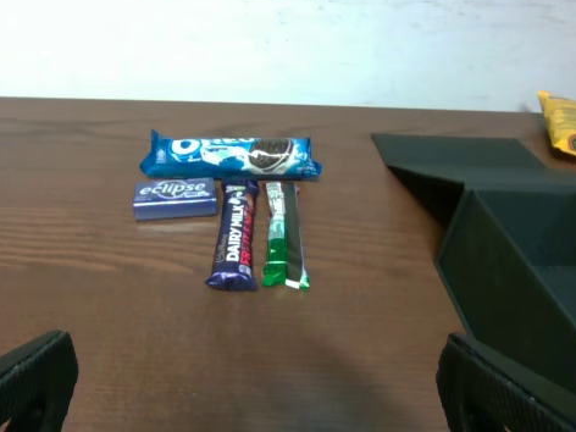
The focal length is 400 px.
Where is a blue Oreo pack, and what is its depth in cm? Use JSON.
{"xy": [220, 158], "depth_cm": 41.0}
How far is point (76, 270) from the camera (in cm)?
33.0
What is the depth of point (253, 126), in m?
0.552
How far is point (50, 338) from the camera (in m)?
0.087
